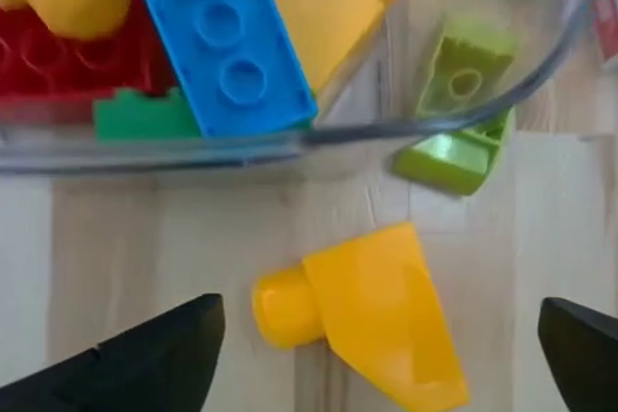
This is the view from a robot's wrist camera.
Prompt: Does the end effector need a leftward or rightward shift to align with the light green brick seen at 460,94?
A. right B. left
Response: A

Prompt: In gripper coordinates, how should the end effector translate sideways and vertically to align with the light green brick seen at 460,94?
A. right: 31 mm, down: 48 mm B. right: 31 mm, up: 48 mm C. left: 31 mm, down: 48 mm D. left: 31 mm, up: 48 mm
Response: B

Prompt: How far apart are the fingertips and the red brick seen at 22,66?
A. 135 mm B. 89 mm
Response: A

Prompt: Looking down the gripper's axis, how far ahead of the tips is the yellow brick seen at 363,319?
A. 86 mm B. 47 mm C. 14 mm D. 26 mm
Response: D

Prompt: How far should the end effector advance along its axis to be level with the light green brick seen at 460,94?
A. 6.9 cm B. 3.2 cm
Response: A

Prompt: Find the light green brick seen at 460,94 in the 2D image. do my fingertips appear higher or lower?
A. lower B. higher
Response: A

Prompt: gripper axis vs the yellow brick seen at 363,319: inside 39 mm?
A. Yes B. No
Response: A

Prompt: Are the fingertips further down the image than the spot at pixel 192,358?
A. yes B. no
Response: B

